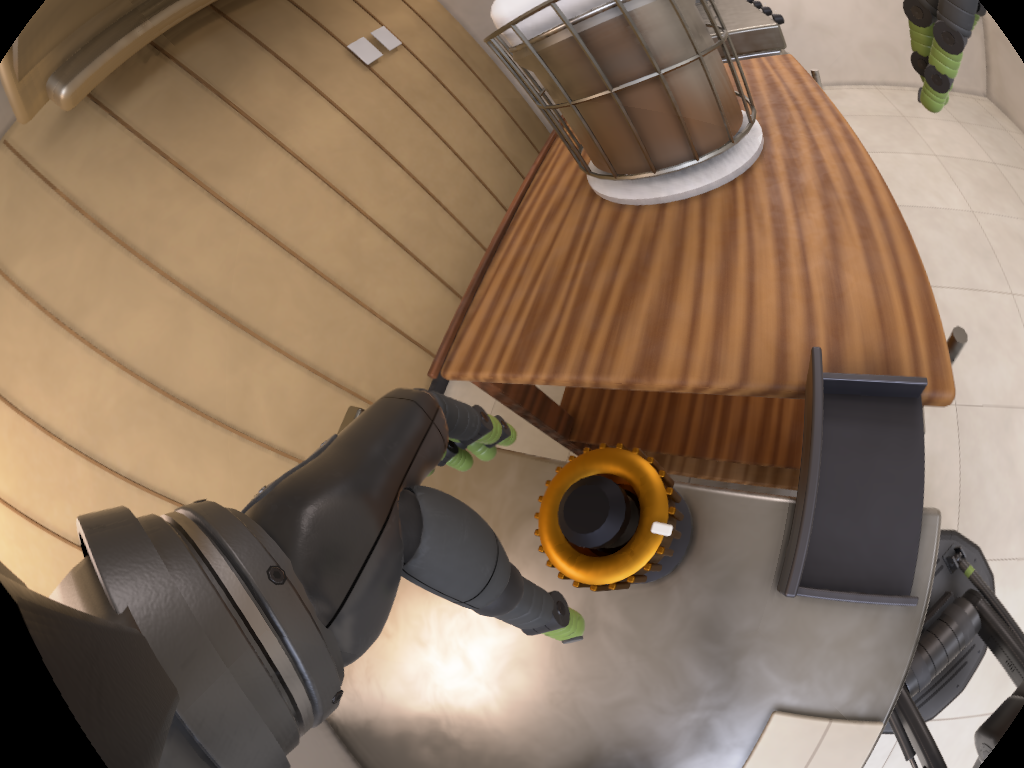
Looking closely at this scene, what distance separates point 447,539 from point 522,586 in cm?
4.2

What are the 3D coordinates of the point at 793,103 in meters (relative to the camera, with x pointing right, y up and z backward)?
(0.602, 0.600, -0.442)

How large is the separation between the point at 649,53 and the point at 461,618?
2.580 feet

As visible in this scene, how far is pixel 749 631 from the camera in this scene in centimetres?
22.1

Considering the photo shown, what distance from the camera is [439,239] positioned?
6.822ft

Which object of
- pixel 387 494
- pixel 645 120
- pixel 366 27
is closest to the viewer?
pixel 387 494

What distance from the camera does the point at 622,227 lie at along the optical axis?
573mm

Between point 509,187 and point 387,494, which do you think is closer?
point 387,494

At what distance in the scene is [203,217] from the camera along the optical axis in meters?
1.07

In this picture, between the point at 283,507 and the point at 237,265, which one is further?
the point at 237,265

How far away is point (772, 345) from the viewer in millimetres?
335

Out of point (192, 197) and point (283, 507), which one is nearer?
point (283, 507)

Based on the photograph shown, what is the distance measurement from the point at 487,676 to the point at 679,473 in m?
0.71

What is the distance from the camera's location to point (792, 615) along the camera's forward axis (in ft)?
0.67

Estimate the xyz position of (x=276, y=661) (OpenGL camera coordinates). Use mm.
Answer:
(-40, -47, -39)

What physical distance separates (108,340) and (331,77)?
69.76 inches

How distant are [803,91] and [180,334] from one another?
85.92 inches

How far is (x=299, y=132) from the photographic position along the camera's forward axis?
1329mm

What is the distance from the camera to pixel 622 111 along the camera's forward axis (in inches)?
16.17

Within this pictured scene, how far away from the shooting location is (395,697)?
1.252 ft

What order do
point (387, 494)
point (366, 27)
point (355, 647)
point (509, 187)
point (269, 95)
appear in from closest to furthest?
1. point (355, 647)
2. point (387, 494)
3. point (269, 95)
4. point (366, 27)
5. point (509, 187)

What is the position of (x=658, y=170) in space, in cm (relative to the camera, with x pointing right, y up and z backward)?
(23.8, 34.7, -48.9)

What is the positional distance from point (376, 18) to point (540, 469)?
9.549 feet
